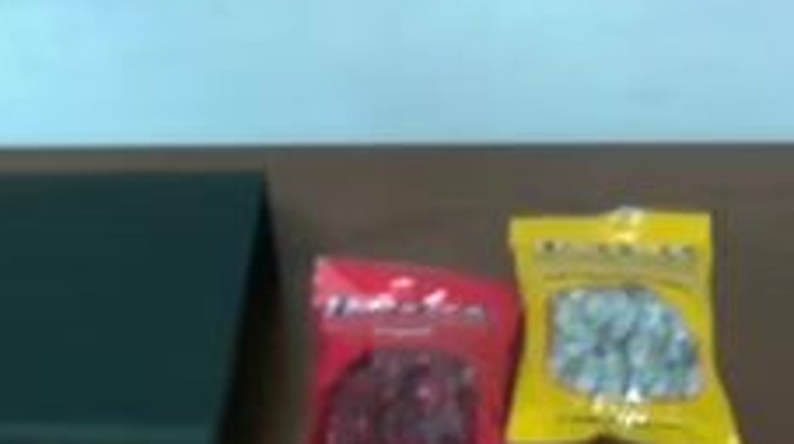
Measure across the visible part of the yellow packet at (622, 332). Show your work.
True size ≈ 9.5 cm
Opposite edges: (528, 331), (713, 334)
Apparent size = √((713 - 528)² + (334 - 331)²) = 185 px
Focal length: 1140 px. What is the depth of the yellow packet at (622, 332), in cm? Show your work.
Depth = focal length · true size / apparent size = 1140 · 9.5 / 185 = 58.5 cm
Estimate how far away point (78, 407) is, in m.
0.498
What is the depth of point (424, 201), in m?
0.707
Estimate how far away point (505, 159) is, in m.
0.730
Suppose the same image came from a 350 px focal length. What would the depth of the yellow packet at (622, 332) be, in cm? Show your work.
Depth = focal length · true size / apparent size = 350 · 9.5 / 185 = 18.0 cm
